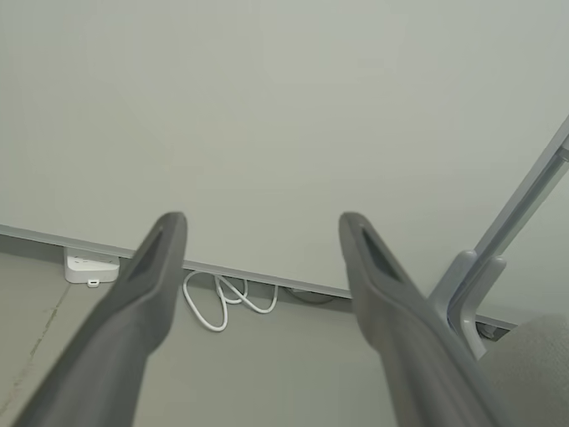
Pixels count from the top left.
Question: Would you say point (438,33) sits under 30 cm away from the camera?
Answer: no

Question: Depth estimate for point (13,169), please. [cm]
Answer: 63.8

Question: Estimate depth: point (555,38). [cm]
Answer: 61.8

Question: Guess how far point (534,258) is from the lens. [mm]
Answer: 879

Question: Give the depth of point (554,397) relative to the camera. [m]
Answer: 0.515

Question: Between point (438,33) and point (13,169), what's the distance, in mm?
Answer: 695

